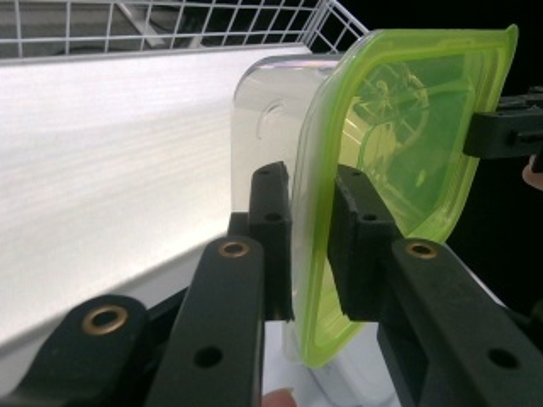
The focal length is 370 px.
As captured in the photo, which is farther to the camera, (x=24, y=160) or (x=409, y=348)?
(x=24, y=160)

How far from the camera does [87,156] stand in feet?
0.668

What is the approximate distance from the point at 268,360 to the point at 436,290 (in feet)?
1.154

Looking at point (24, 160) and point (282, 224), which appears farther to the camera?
point (24, 160)

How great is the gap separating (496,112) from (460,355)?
17.4cm

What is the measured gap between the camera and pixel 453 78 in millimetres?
178

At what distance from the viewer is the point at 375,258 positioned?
8.5cm

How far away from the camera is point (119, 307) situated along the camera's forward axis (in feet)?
0.209

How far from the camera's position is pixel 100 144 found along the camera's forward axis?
0.211 metres

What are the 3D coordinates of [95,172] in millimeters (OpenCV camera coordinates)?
(-95, -17, 202)

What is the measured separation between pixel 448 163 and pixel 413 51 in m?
0.089

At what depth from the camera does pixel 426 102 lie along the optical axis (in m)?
0.182

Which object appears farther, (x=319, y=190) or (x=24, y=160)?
(x=24, y=160)

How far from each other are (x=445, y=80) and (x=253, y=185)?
0.426 feet

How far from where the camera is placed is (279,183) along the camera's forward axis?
10.2cm

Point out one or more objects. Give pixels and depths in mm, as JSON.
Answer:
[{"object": "lid", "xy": [397, 153], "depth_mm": 189}]

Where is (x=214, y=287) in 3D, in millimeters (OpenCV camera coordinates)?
(-10, 15, 66)

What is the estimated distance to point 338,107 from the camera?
9.6cm
